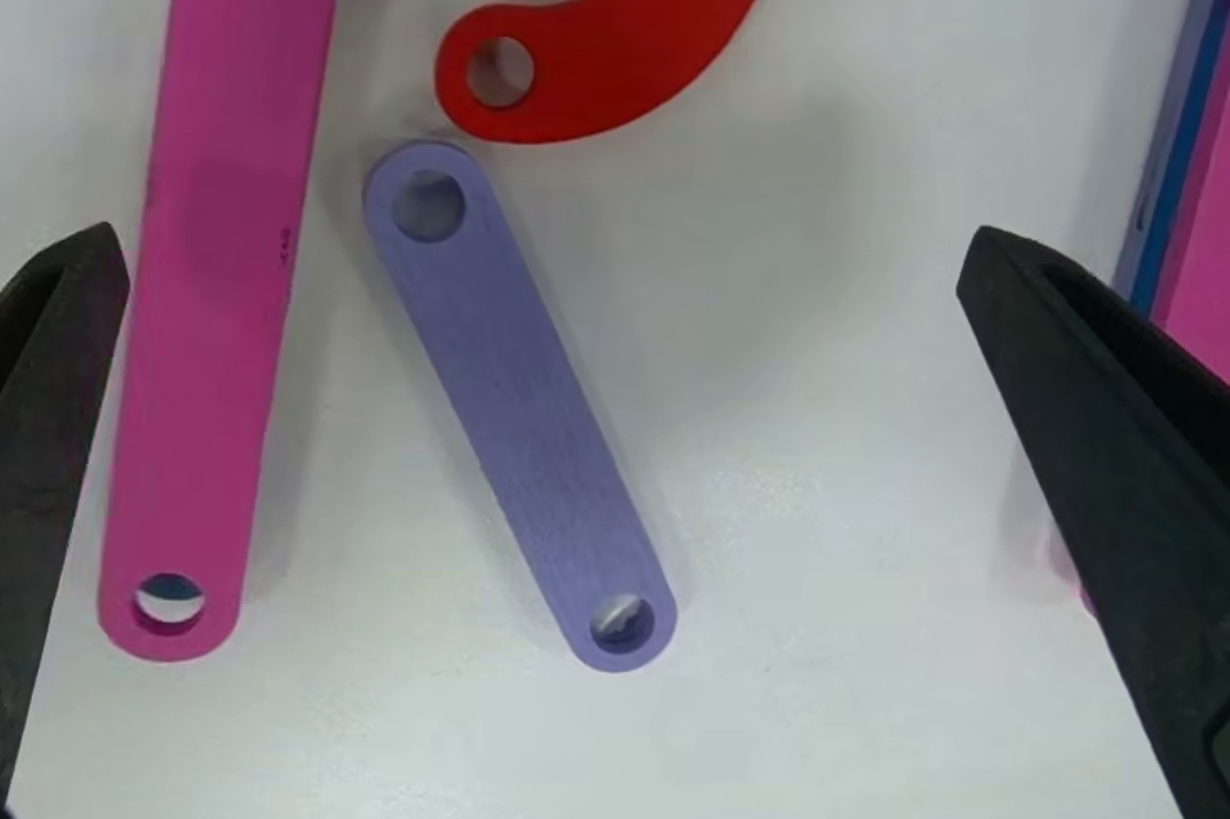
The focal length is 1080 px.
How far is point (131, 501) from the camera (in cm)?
14.5
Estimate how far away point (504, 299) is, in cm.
15.0
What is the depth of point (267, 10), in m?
0.133
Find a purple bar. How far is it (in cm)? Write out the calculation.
Location: (516, 401)
Edge pixels: (465, 432), (576, 380)
Size in pixels = sqrt((576 - 465)^2 + (432 - 380)^2) = 123 px
Physical size: about 1.8 cm
Depth = focal length * physical size / size in pixels = 1080 * 1.8 / 123 = 15.8 cm
